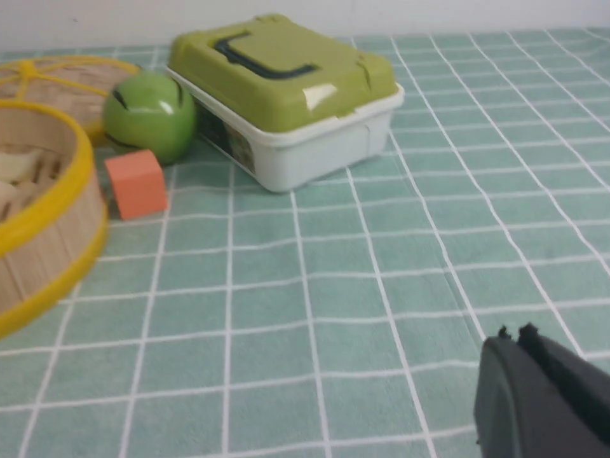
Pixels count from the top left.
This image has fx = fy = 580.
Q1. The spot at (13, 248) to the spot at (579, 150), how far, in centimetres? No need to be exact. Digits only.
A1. 43

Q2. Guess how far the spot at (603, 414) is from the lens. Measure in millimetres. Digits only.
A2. 83

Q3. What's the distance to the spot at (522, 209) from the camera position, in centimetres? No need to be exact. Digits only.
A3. 42

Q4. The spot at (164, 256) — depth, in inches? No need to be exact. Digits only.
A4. 15

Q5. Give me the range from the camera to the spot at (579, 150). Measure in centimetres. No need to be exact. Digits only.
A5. 48

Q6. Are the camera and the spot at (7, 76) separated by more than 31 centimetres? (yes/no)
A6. yes

